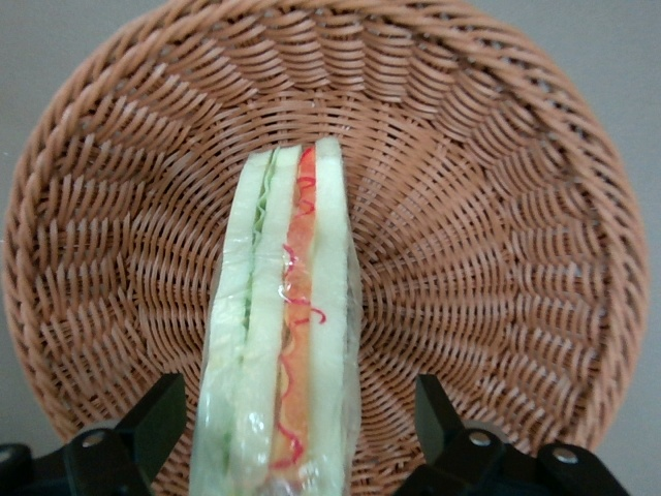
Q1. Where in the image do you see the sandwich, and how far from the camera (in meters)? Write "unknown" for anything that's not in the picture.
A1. (284, 342), 0.136 m

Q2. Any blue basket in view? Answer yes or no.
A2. no

